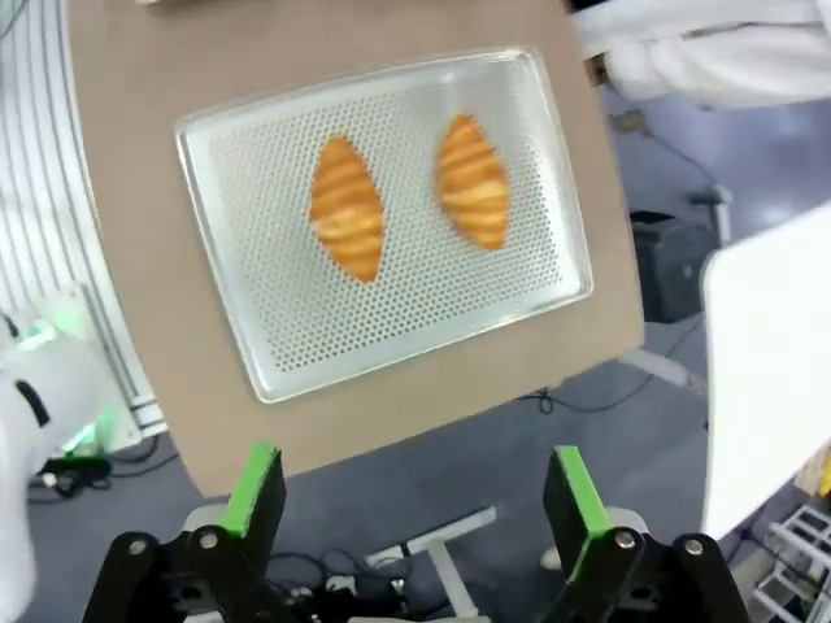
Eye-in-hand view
Between the perforated metal tray near (313,327) and the golden-brown croissant bread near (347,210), which is tinier in actual size?
the golden-brown croissant bread
To reach the perforated metal tray near (313,327), which vertical direction in the picture must the golden-brown croissant bread travel?
down
